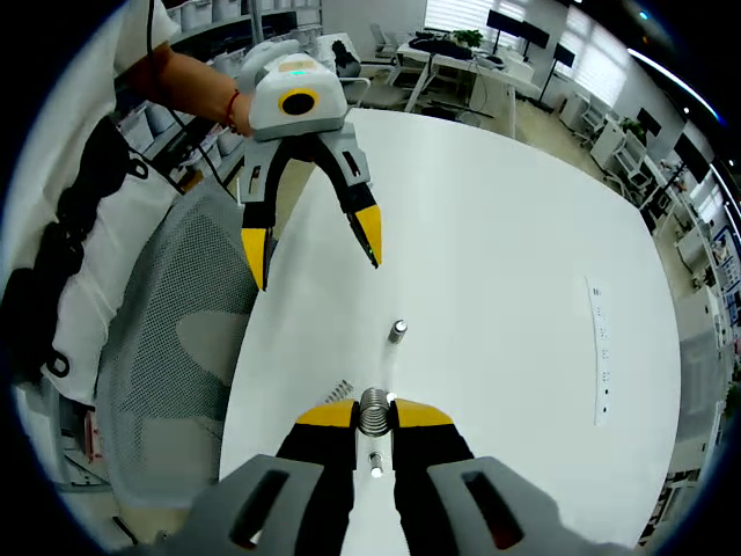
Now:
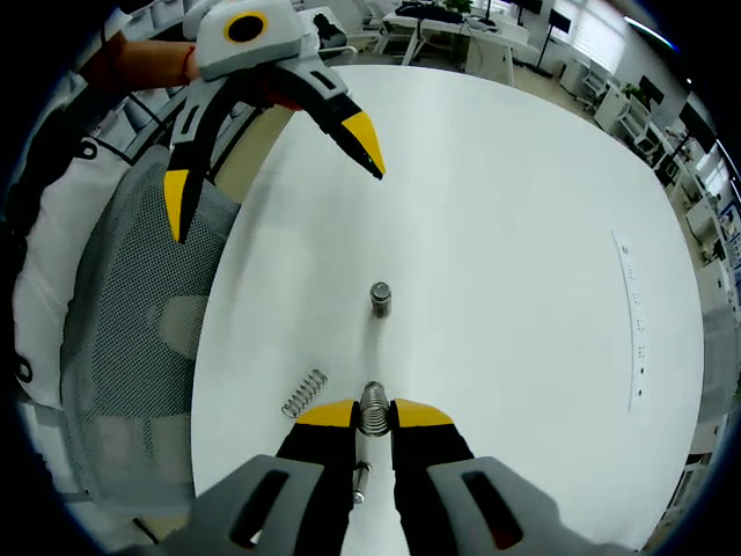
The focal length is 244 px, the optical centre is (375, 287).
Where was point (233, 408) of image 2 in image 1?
[272, 412]
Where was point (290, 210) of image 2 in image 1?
[320, 253]
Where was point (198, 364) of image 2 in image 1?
[237, 374]
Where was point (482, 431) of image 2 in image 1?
[469, 428]
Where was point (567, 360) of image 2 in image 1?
[537, 377]
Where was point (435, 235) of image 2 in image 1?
[435, 281]
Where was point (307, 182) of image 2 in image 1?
[333, 229]
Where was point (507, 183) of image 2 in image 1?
[494, 235]
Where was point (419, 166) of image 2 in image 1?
[424, 220]
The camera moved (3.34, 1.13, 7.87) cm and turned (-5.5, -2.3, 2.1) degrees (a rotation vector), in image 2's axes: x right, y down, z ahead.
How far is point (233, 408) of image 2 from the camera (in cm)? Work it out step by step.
Same point in image 1: (272, 412)
Lens distortion: too large to triangulate
Depth by eye ≈ 19.9 cm
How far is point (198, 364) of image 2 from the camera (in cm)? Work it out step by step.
Same point in image 1: (237, 374)
Lens distortion: too large to triangulate
Depth by eye ≈ 21.4 cm
